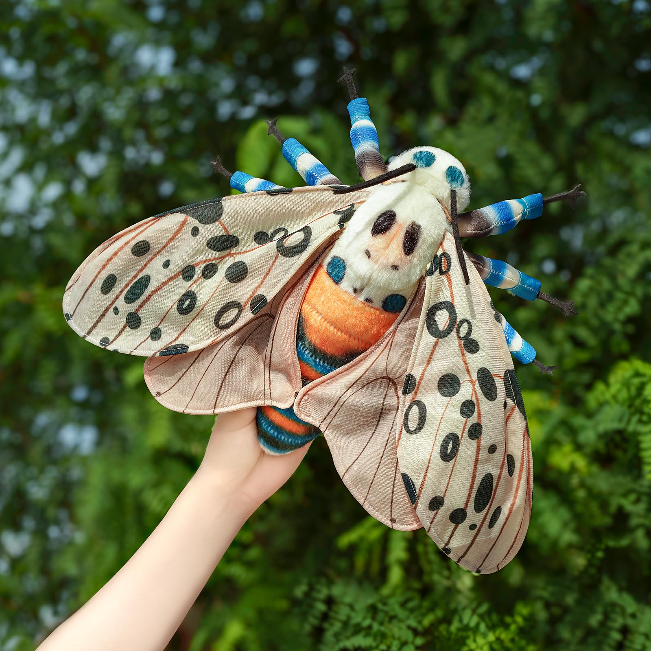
camera to the plush moth toy located at x=340, y=330 distance pls -> 61.3 centimetres
Compute the depth of the point at x=447, y=406 in camera coordinates. -> 59.0 centimetres
Camera-to-point at x=353, y=256 range? -> 60.1 centimetres
Is the point at x=314, y=362 in excess of 80 centimetres from the lens? -> no
Distance of the point at x=395, y=366 from the lens? -> 61.9 centimetres
